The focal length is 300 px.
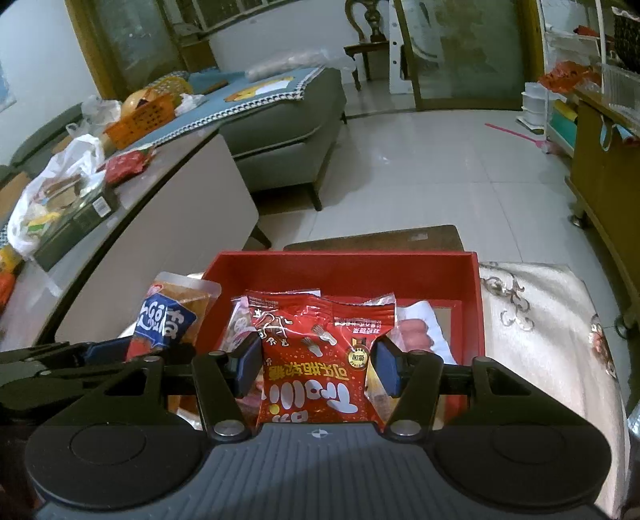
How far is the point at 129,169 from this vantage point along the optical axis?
0.532 metres

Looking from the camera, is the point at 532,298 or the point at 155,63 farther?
the point at 155,63

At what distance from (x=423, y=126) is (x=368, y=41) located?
1.567 m

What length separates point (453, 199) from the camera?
33.13 inches

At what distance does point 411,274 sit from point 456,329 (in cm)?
7.1

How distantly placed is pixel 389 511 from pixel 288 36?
3.188 metres

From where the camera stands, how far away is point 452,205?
82.1cm

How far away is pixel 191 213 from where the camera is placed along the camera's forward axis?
560 mm

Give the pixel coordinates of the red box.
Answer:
(472, 320)

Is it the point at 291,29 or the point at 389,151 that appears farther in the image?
the point at 291,29

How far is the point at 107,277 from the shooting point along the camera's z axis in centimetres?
36.7

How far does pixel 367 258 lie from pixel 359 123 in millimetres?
1469

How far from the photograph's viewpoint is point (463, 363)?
23.4 cm

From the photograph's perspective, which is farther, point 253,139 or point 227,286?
point 253,139

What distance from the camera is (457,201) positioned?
828mm

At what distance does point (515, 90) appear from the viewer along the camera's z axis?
3.896 ft

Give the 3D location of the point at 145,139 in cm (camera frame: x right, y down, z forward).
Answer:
(-60.4, -45.5, 83.5)

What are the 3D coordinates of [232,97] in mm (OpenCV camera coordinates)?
(-257, -509, 745)
